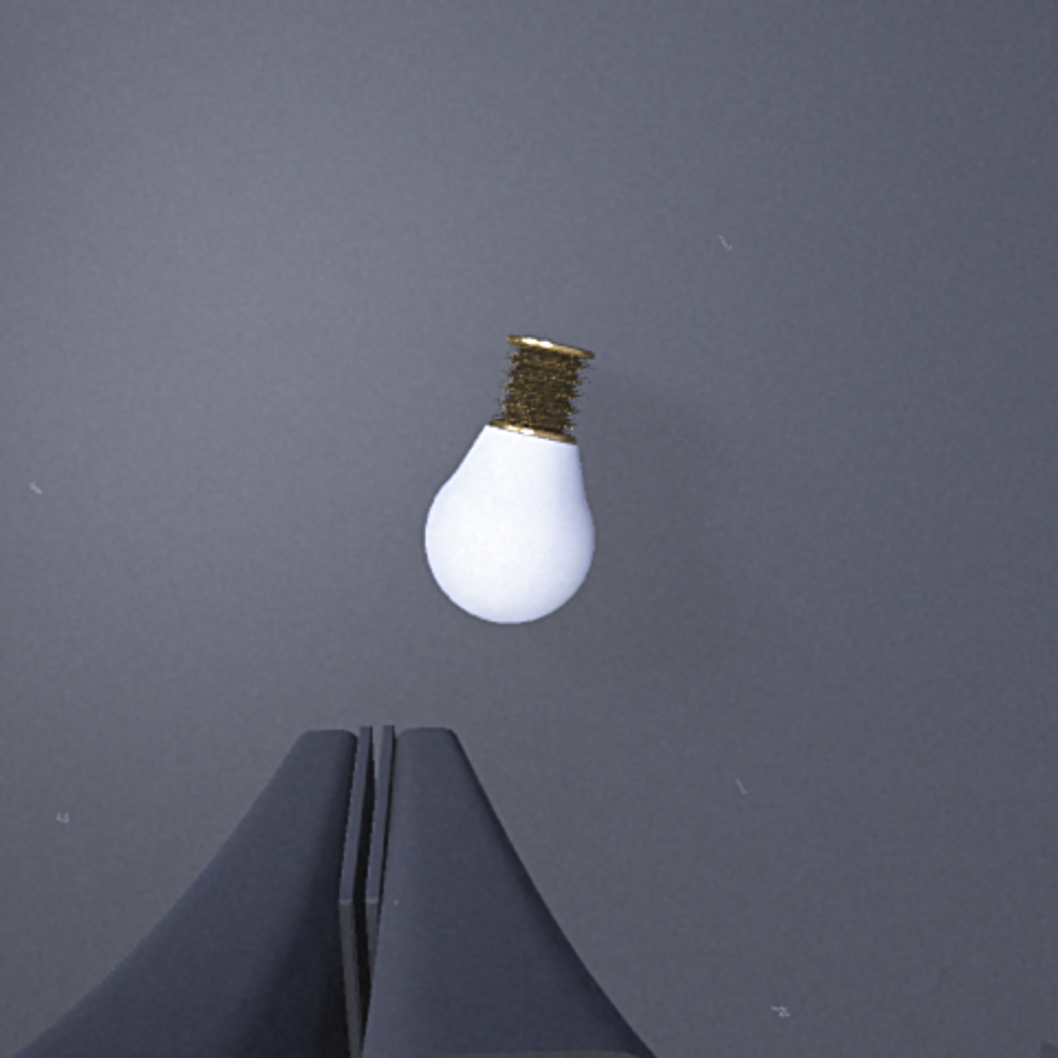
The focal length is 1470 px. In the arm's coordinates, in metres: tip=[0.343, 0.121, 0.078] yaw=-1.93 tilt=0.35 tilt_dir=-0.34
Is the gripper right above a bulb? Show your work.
Bulb: pixel (519, 497)
Spot straight below the gripper: (429, 626)
Gap right in the picture: about 0.014 m
Gap up in the picture: about 0.022 m
Picture right, in the arm's axes = (cos(yaw), sin(yaw)) = (cos(-1.93), sin(-1.93)) = (-0.352, -0.936)
Picture up, in the arm's axes = (-sin(yaw), cos(yaw)) = (0.936, -0.352)
Move = gap right * picture right + gap up * picture up = 0.014 * (-0.352, -0.936) + 0.022 * (0.936, -0.352) = (0.016, -0.021) m
New position = tip + move = (0.343, 0.121) + (0.016, -0.021) = (0.359, 0.100) m
Length of the move = sqrt(0.016^2 + (-0.021)^2) = 0.026 m
Lined up (within 0.02 m)? 0.026 >= 0.02, so no
